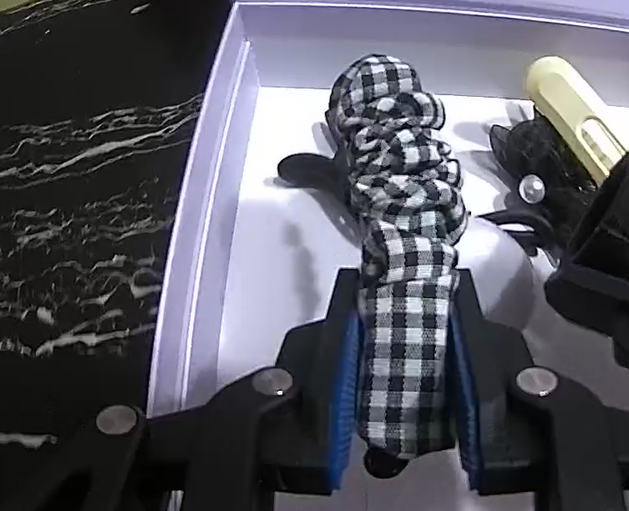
Distance of the surface at (452, 386) from the lens? Roughly is fine. Tell me briefly.

9 cm, roughly.

How far off is the surface at (426, 502) from whoever took this picture? Roughly is fine. Tell me briefly.

About 17 cm from the camera.

How far from the surface at (526, 29) is the surface at (130, 176)? Roughly is fine. Tell me briefly.

It's about 19 cm.

How much larger is the depth of the surface at (38, 168) than that of the surface at (263, 443)? Roughly is fine. Tell me briefly.

Depth difference is 16 cm.

Who's closer to the camera, the surface at (130, 176) or the surface at (526, 29)? Tell me briefly.

Going with the surface at (526, 29).

distance from the surface at (38, 168) to the surface at (426, 502)? Roughly is fine. Tell me briefly.

~23 cm

Estimate the distance from the camera to the surface at (287, 290). Roughly is fine. Tell me briefly.

Somewhere near 20 cm.

